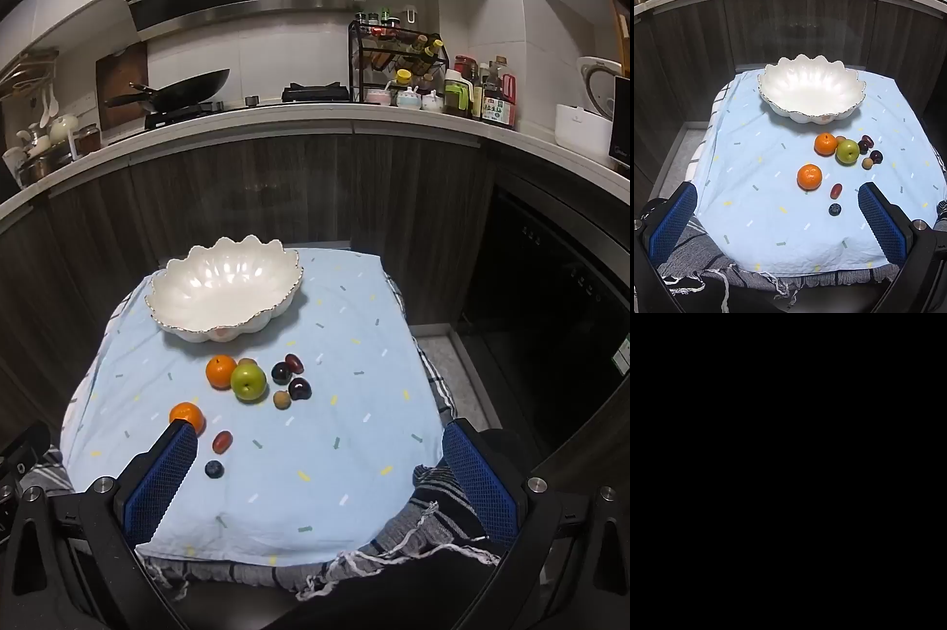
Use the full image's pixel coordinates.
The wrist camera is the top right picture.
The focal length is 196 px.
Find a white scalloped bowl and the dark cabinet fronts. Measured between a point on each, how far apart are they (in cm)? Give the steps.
White scalloped bowl: at (812, 89), depth ≈ 56.7 cm
Dark cabinet fronts: at (780, 32), depth ≈ 70.4 cm
Difference across the image ≈ 27.7 cm
Depth difference = 70.4 − 56.7 = 13.7 cm
Total distance = √(difference across the image² + depth difference²) = √(27.7² + 13.7²) = 30.9 cm
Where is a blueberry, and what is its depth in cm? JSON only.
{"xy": [835, 209], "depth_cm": 30.0}
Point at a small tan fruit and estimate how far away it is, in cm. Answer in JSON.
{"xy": [840, 138], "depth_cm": 40.2}
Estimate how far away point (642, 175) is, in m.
0.70
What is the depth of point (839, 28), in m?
0.67
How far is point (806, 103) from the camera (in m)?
0.52
